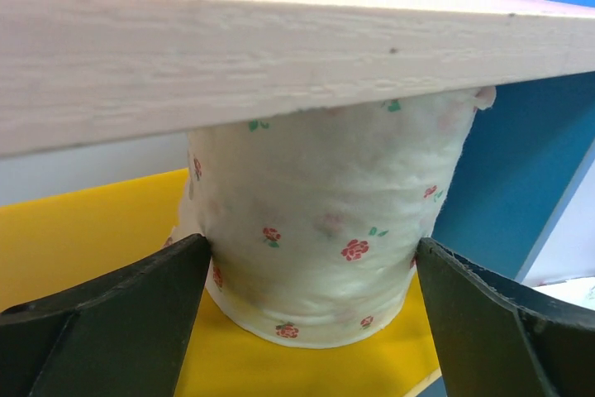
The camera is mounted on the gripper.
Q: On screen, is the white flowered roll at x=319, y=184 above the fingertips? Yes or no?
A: yes
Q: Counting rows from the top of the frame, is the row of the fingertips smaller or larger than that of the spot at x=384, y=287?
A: smaller
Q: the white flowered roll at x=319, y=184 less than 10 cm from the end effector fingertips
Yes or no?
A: yes
